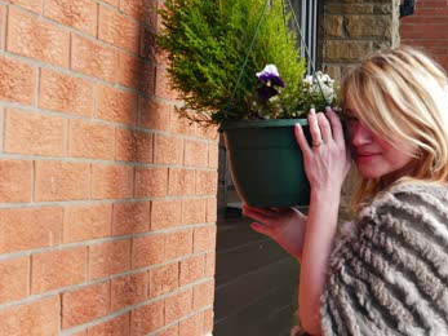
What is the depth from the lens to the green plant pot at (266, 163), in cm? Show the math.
Edges: (265, 119), (265, 208)
Real size across the view ≈ 22.2 cm
Size in pixels = 208 − 119 = 89 px
Focal length ≈ 820 px
Distance from the camera = focal length × real size / size in pixels = 820 × 22.2 / 89 = 204.5 cm
